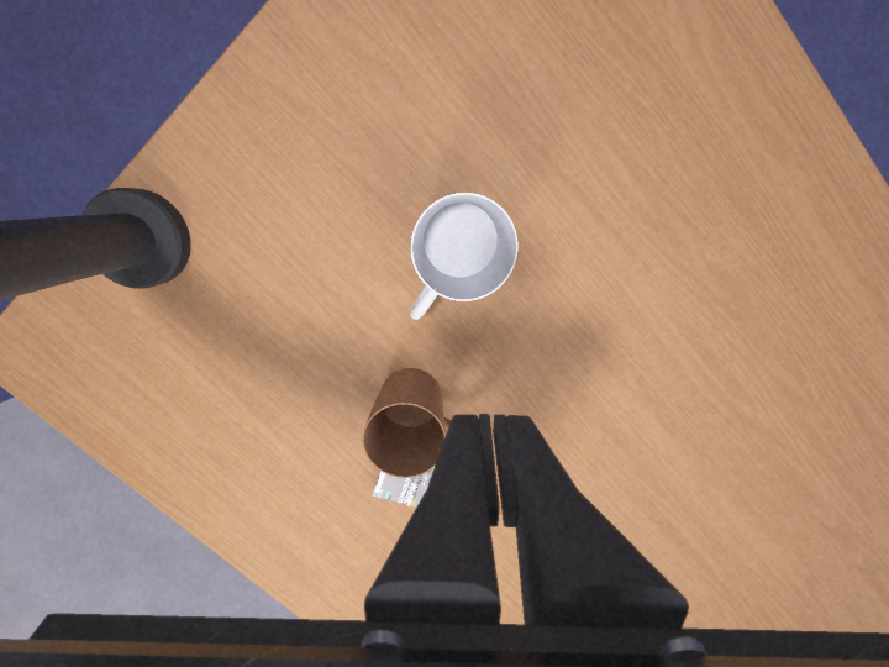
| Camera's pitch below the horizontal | 74° |
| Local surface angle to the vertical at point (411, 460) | 2° |
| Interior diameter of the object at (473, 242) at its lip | 81 millimeters |
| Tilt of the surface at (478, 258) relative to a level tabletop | 0° |
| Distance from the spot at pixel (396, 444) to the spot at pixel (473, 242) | 206 millimeters |
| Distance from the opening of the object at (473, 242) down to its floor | 74 millimeters |
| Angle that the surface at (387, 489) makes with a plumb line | 90° |
